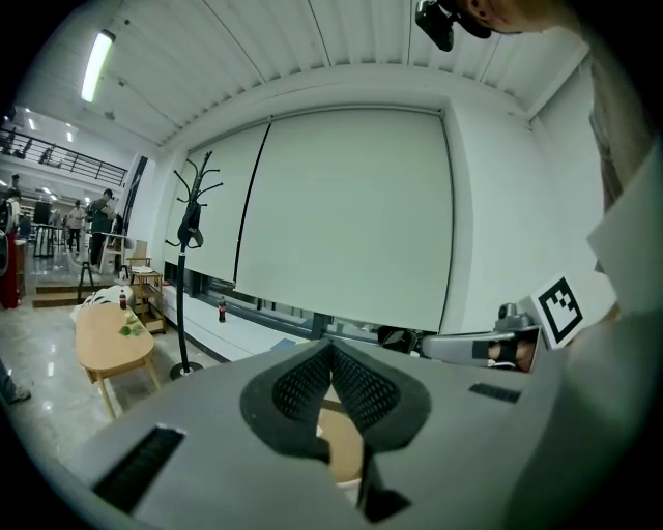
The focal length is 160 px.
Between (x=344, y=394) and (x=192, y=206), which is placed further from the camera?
(x=192, y=206)

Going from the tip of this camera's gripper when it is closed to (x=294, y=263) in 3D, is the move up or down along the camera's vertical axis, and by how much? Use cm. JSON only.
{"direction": "up", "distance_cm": 6.5}

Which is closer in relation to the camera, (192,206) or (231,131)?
(192,206)

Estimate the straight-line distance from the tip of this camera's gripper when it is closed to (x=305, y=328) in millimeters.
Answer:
1338

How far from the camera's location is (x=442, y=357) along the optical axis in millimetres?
139

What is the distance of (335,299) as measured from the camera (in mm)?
1113

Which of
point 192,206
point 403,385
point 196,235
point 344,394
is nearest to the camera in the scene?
point 403,385

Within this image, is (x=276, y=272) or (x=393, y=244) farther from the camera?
(x=276, y=272)

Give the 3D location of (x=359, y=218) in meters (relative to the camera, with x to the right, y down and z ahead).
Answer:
(0.212, -0.333, 1.092)

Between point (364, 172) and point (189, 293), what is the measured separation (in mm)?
2410

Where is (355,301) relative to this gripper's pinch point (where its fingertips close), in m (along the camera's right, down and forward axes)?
(0.171, 0.207, 0.972)

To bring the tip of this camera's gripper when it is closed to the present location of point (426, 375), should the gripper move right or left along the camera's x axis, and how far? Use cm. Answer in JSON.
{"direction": "right", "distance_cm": 3.6}

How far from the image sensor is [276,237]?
48.67 inches

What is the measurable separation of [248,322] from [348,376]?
1.57 m

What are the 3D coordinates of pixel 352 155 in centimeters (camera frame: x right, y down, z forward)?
(18.0, -88.9, 111.3)

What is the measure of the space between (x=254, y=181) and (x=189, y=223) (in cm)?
76.2

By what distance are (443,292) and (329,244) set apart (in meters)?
0.89

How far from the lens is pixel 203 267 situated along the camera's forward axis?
1.43 m

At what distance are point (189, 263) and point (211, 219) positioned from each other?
2.072 feet

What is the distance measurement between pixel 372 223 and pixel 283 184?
0.83 meters

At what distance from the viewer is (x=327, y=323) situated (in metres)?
1.41

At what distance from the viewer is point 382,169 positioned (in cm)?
106.1

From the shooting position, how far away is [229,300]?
1.73 metres

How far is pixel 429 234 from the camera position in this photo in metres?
0.98

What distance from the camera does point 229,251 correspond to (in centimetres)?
135.0

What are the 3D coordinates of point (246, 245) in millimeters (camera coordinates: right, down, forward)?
(-761, -173, 1306)

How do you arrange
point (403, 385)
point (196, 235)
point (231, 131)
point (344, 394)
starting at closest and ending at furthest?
point (403, 385), point (344, 394), point (196, 235), point (231, 131)
